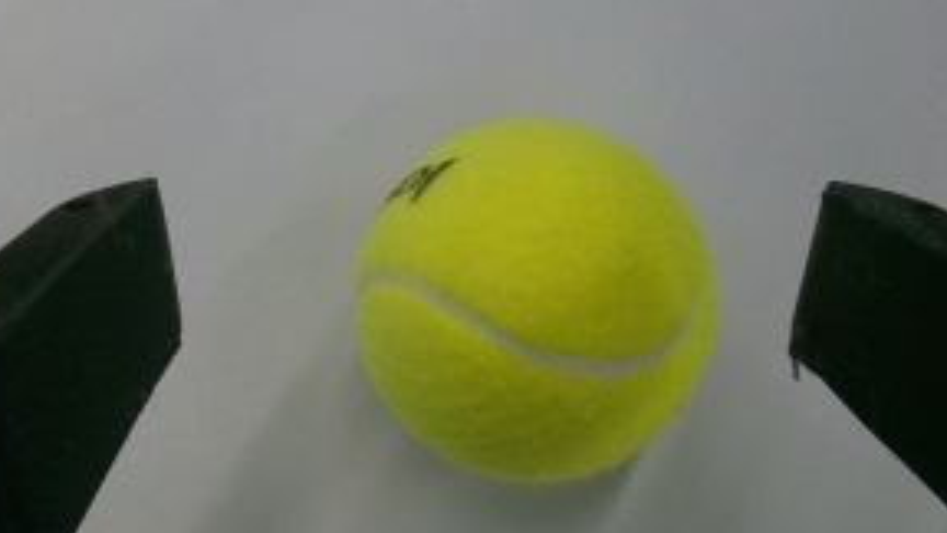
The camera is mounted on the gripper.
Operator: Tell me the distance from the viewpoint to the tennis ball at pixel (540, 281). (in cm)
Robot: About 10.7 cm.
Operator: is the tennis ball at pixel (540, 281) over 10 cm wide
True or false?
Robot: false
